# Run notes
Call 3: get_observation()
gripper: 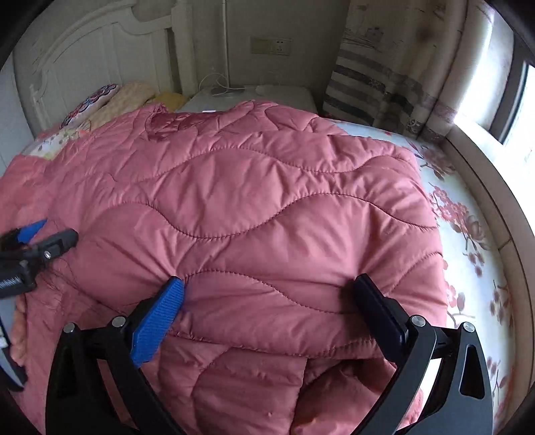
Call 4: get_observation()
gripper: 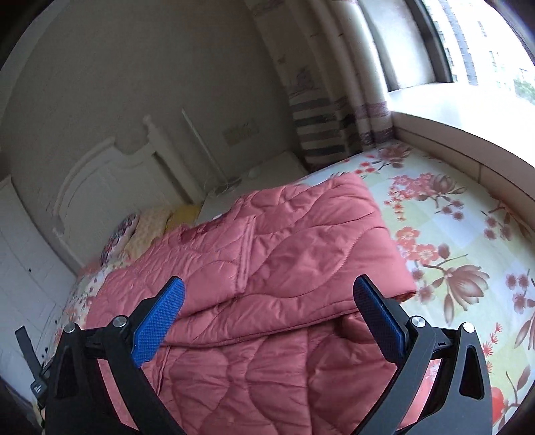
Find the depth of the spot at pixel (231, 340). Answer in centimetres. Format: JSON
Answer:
{"estimate_cm": 16.7}
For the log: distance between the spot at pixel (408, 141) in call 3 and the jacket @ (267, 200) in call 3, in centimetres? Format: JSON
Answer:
{"estimate_cm": 31.7}
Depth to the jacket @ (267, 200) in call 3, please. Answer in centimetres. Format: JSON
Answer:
{"estimate_cm": 12.4}
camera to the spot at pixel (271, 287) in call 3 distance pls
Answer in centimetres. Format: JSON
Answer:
{"estimate_cm": 9.7}
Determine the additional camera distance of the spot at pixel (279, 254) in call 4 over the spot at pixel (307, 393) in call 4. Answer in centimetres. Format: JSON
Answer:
{"estimate_cm": 10.0}
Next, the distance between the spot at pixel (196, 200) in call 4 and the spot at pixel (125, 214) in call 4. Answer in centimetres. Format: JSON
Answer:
{"estimate_cm": 54.9}
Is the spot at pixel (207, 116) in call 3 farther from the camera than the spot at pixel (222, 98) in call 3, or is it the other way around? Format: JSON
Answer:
{"estimate": "spot at pixel (222, 98) in call 3"}
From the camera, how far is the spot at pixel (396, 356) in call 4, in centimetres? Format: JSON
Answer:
{"estimate_cm": 5.6}
